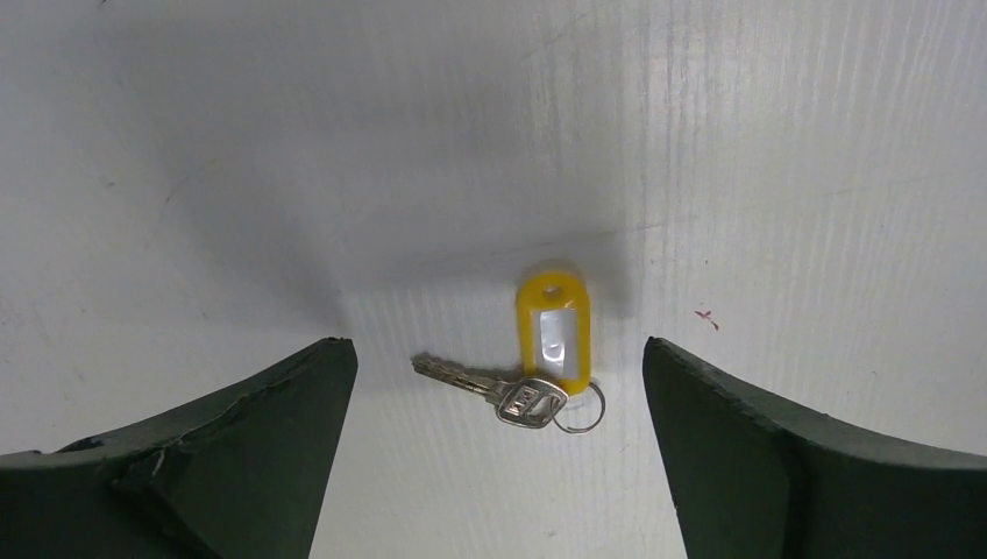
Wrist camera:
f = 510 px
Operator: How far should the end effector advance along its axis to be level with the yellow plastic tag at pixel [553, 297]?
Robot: 1.5cm
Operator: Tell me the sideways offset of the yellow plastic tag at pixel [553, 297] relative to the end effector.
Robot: right: 1.8cm
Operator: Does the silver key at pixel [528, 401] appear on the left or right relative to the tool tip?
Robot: right
